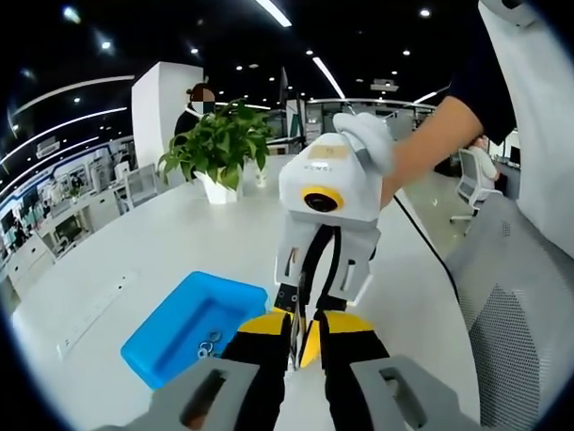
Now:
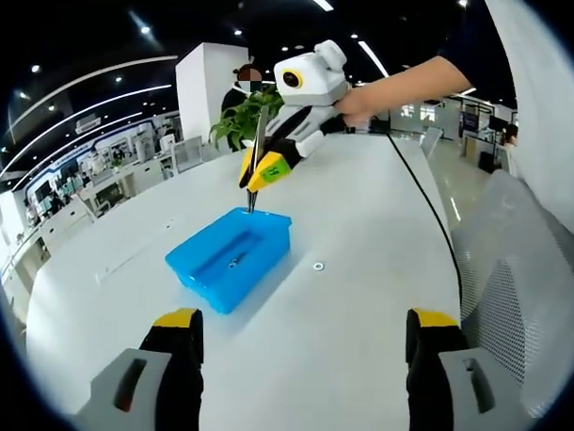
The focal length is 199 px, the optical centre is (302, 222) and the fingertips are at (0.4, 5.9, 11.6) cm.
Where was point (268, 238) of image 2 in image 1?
[241, 312]
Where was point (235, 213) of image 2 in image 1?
[194, 277]
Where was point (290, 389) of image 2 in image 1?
out of view
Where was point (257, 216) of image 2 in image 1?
[223, 283]
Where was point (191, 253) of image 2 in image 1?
[149, 340]
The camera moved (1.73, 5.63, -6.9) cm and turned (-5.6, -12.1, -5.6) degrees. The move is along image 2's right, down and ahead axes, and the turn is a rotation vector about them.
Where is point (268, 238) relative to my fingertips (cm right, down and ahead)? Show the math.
Same point in image 1: (241, 312)
Lens distortion: too large to triangulate
Depth by eye ≈ 26.0 cm
Right of the camera = (x - centre x) × depth / focal length = (268 - 302) × 26.0 / 199 = -4.4 cm
Down from the camera = (y - centre y) × depth / focal length = (238 - 222) × 26.0 / 199 = 2.1 cm
From the fingertips = (right, down, depth) - fingertips = (-4.4, 2.1, 26.0) - (0.4, 5.9, 11.6) = (-4.8, -3.8, 14.4) cm
Between the fingers? no
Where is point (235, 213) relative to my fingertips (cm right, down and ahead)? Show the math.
Same point in image 1: (194, 277)
Lens distortion: too large to triangulate
Depth by eye ≈ 33.9 cm
Right of the camera ≈ -11.9 cm
Down from the camera ≈ -1.7 cm
From the fingertips = (right, down, depth) - fingertips = (-11.9, -1.7, 33.9) - (0.4, 5.9, 11.6) = (-12.3, -7.6, 22.3) cm
Between the fingers? no
